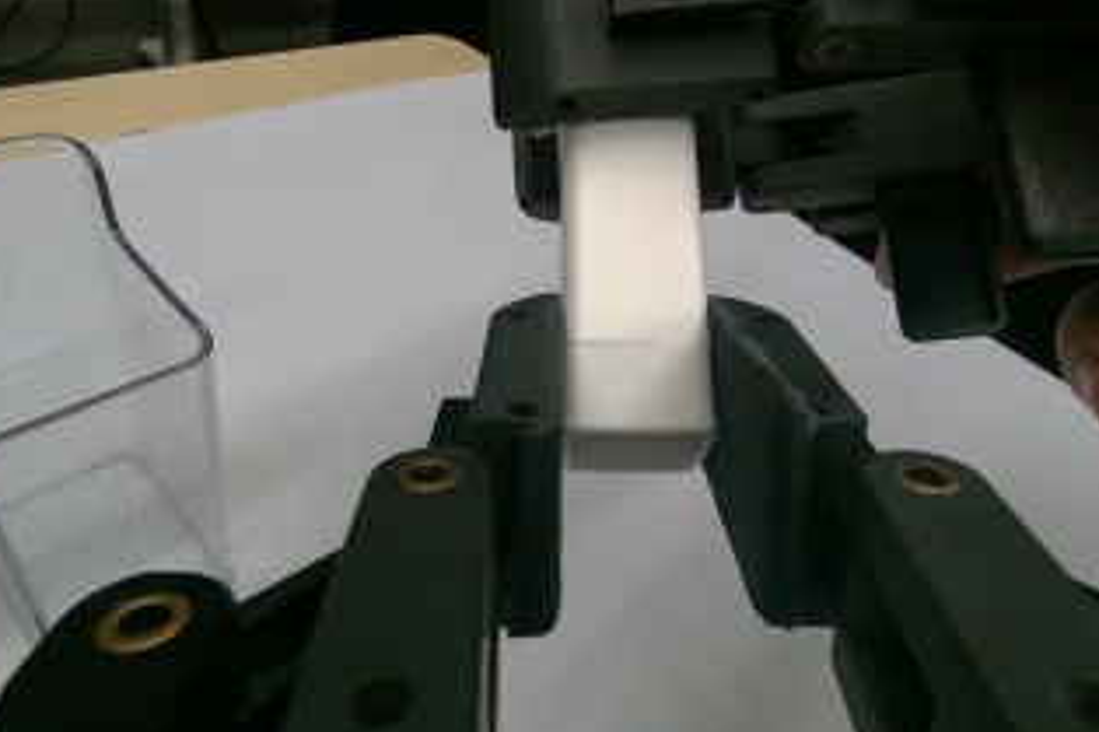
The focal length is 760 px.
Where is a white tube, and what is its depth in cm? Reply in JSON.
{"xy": [638, 401], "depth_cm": 9.1}
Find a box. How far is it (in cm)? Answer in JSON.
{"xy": [33, 478], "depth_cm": 12.9}
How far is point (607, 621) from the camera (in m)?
0.219
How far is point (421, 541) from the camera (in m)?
0.062
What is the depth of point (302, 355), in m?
0.264
